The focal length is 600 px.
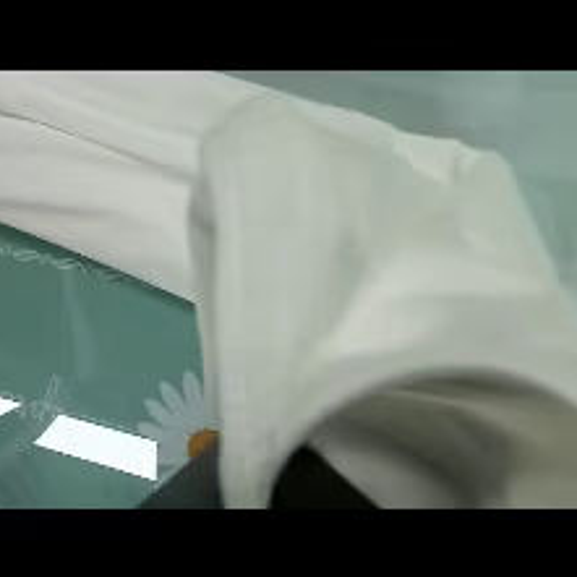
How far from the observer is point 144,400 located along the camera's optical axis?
44.2 centimetres

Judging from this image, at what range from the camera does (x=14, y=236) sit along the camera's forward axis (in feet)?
1.441

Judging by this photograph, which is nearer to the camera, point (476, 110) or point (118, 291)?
point (476, 110)

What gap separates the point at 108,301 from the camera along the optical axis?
43.0 cm

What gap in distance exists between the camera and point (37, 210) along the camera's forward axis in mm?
427

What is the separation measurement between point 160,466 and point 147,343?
10.1 cm

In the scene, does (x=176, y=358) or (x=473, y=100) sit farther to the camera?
(x=176, y=358)

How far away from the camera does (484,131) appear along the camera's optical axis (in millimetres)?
335

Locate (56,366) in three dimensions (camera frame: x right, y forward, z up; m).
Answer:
(-0.183, 0.460, -0.062)

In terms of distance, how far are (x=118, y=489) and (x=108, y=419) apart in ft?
0.203

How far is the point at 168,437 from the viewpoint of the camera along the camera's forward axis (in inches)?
17.46

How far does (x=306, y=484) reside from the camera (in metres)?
0.142

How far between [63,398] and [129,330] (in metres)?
0.092

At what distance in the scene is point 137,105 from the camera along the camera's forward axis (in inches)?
15.44

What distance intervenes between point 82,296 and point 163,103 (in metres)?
0.152

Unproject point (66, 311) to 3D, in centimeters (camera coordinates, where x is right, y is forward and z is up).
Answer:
(-16.8, 44.4, -1.8)

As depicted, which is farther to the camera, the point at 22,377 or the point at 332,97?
the point at 22,377

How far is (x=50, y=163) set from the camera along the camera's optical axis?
1.374 feet

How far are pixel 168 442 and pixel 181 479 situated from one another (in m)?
0.318

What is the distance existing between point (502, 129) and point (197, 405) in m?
0.266

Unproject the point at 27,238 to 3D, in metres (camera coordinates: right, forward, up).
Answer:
(-0.194, 0.437, 0.037)
